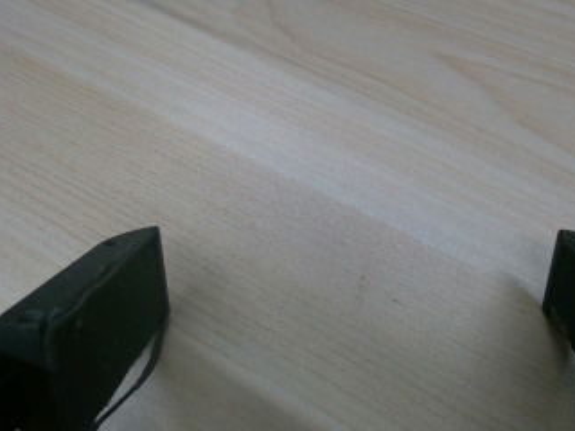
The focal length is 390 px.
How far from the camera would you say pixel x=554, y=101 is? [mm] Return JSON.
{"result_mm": 122}
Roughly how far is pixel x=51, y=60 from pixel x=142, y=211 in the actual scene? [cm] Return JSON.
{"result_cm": 8}
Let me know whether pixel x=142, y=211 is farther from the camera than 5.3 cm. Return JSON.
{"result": true}
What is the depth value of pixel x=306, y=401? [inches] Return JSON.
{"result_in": 3}
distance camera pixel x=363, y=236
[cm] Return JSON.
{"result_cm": 11}
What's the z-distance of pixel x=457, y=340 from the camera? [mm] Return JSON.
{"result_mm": 91}
